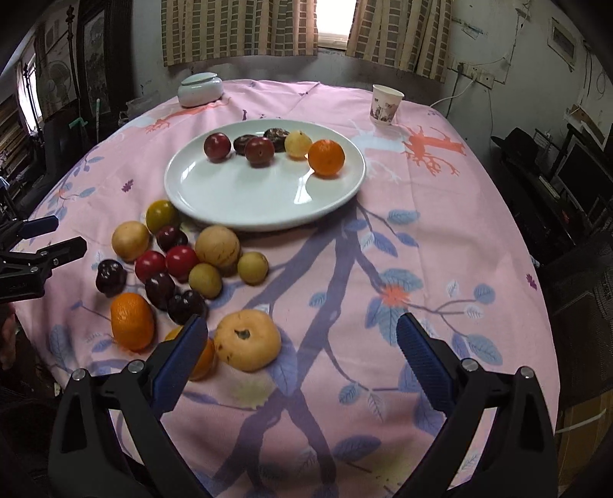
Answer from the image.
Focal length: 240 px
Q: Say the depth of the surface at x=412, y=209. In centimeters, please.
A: 26.4cm
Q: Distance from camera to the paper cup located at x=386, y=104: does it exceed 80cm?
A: no
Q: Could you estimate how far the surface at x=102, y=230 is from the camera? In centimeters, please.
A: 22.7cm
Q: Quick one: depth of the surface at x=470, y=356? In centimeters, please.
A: 15.0cm
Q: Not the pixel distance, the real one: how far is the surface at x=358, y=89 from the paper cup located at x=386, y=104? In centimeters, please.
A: 29.1cm
